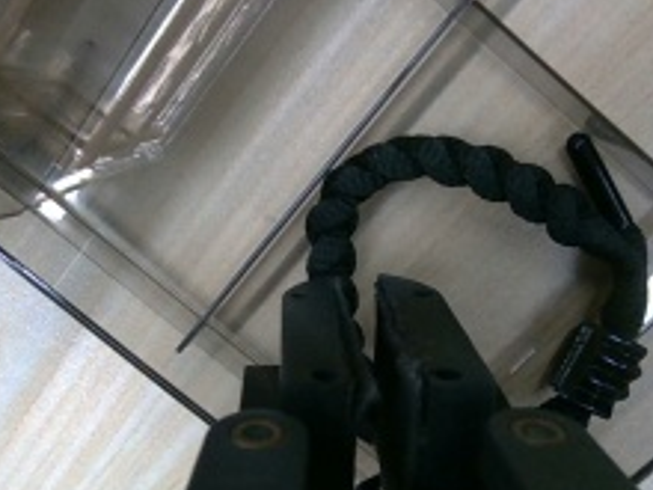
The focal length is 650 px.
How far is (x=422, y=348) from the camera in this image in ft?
0.273

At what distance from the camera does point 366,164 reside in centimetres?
12.0

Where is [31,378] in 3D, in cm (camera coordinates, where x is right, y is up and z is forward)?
(-6.7, -3.0, 14.2)

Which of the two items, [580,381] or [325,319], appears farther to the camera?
[580,381]

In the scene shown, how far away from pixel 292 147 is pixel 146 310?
4.6 cm

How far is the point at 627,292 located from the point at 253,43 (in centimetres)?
8.2

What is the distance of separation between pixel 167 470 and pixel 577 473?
0.104 meters

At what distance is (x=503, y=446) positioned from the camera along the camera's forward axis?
6.7 centimetres

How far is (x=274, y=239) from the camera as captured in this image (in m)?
0.128

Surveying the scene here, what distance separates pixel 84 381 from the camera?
140 mm

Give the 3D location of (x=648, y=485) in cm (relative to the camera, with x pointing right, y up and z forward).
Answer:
(6.4, -4.8, 12.7)

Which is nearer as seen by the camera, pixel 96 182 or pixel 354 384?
pixel 354 384

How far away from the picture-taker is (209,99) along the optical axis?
12.5 cm

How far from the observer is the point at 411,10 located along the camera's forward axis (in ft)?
0.385

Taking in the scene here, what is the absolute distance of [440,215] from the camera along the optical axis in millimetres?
123

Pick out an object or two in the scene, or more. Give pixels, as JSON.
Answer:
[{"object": "black braided cord bracelet", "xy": [479, 176]}, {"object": "clear smoky organiser box", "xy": [123, 63]}]
